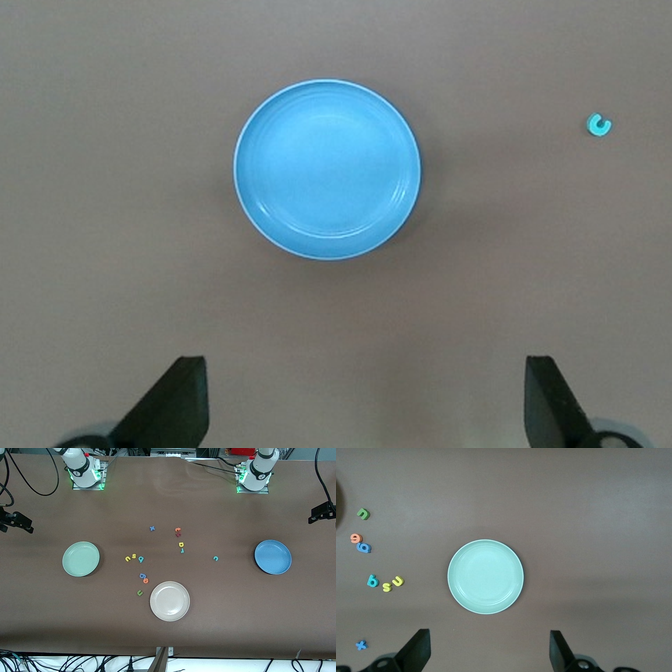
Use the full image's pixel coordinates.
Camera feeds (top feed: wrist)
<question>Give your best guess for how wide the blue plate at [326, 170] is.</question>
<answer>Close to 20.1 cm.</answer>
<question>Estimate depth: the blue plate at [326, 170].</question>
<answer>It's 59.8 cm away.</answer>
